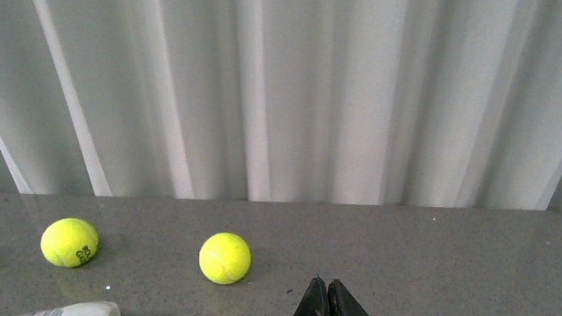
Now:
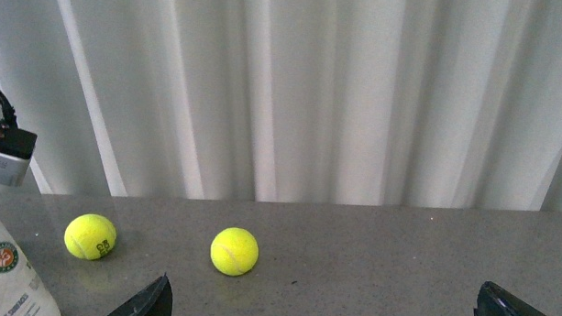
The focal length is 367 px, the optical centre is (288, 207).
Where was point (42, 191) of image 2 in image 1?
[21, 191]
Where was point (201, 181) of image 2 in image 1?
[190, 180]
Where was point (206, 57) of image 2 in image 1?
[194, 47]
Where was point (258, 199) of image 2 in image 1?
[252, 198]
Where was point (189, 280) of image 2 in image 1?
[176, 290]
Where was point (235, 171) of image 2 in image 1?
[226, 170]
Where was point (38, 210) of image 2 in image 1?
[16, 212]
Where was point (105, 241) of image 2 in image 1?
[86, 247]
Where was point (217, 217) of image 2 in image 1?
[208, 218]
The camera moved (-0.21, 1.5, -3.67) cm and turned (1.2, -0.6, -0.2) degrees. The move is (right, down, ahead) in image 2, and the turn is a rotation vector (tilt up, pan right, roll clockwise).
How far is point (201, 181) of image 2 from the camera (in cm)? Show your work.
Match in image 1: (190, 180)
Lens distortion: small
With the camera's turn undone = (190, 180) rotated by (-1.2, 0.6, 0.2) degrees = (194, 187)
Shift in x = 194 - 201 = -7 px, too small to triangulate
Depth ≈ 69.3 cm
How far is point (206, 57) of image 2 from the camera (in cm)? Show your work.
Match in image 1: (194, 47)
Lens distortion: small
With the camera's turn undone = (194, 47) rotated by (-1.2, 0.6, 0.2) degrees = (199, 56)
Shift in x = 199 - 206 = -7 px, too small to triangulate
Depth ≈ 57.9 cm
